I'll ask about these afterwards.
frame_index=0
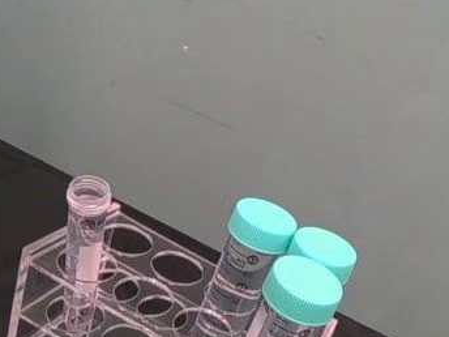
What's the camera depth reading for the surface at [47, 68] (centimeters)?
90.1 cm.
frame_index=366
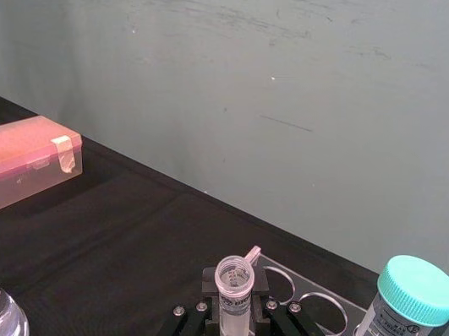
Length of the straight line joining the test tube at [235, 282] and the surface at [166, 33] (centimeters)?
74.4 cm.
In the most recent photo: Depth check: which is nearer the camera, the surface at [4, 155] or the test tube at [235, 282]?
The test tube at [235, 282].
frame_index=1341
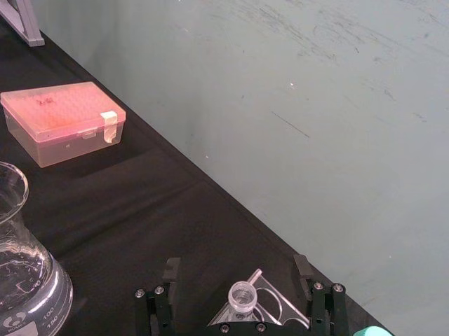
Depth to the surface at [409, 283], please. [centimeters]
66.9 cm.
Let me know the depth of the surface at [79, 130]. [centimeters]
33.0 cm.
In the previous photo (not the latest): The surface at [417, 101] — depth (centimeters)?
56.8 cm.
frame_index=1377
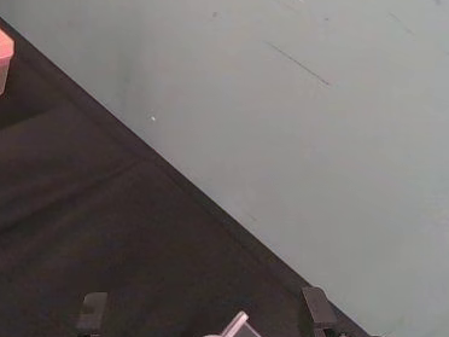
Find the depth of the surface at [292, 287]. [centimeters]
40.2 cm.
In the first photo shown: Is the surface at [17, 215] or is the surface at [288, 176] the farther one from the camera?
The surface at [288, 176].
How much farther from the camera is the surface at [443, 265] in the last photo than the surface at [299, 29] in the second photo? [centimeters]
10.2 cm.
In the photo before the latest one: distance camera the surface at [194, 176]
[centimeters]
42.3 cm.
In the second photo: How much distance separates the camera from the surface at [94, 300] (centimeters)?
27.8 cm.
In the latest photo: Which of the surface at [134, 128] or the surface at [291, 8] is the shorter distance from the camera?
The surface at [291, 8].
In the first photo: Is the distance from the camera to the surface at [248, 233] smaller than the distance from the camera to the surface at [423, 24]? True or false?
True.
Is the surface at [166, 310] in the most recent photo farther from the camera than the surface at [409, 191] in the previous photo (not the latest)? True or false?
False.
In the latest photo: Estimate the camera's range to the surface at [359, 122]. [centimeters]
69.6 cm.
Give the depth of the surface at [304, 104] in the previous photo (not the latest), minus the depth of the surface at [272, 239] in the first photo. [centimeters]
40.7 cm.
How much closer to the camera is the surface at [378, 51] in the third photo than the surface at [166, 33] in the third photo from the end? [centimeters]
24.6 cm.
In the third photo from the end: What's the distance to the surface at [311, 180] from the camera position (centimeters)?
74.2 cm.
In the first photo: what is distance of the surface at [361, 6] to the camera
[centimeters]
67.8 cm.
